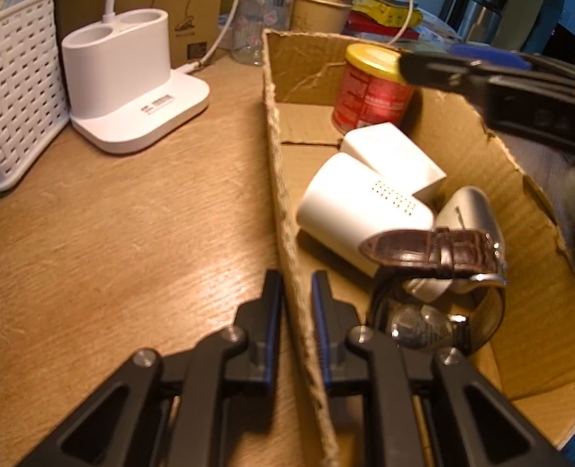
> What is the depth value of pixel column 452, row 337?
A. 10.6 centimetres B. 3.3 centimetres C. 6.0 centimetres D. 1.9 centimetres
A
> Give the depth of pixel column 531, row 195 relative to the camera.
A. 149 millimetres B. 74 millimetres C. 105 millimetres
C
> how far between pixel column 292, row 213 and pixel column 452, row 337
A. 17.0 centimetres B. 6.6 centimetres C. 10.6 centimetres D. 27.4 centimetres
C
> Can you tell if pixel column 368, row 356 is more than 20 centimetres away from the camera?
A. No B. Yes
A
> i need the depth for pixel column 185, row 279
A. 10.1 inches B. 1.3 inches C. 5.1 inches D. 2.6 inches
C
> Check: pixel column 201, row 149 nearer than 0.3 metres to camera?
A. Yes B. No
A
